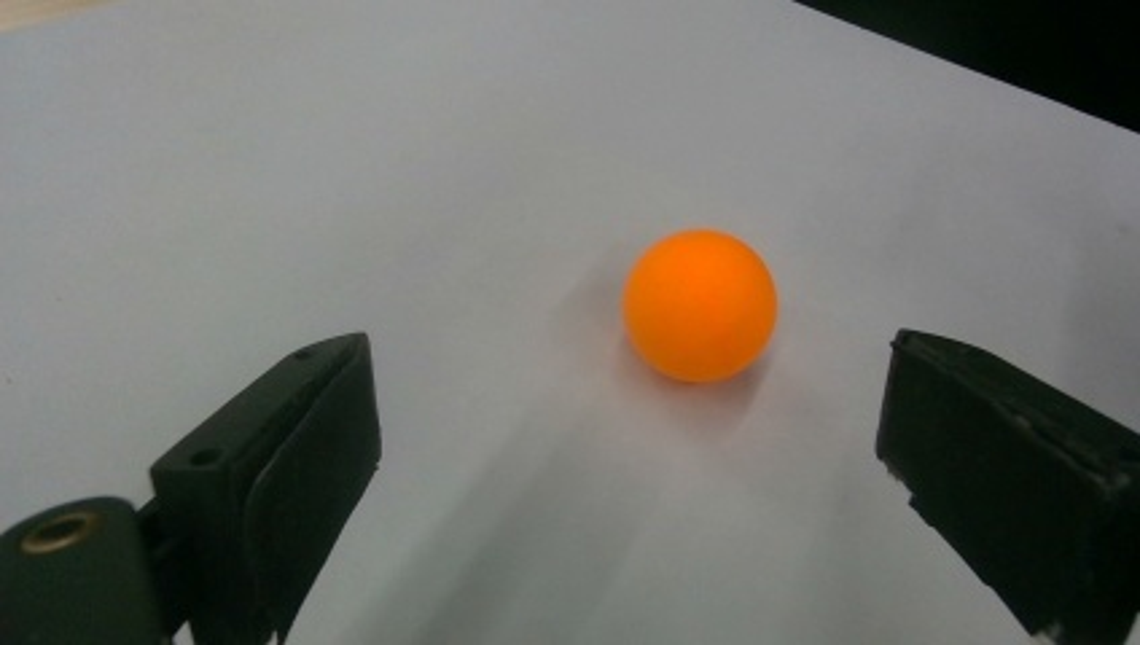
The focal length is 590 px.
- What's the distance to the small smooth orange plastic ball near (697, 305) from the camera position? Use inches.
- 5.4 inches
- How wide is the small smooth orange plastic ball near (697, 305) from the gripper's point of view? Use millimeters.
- 37 millimeters
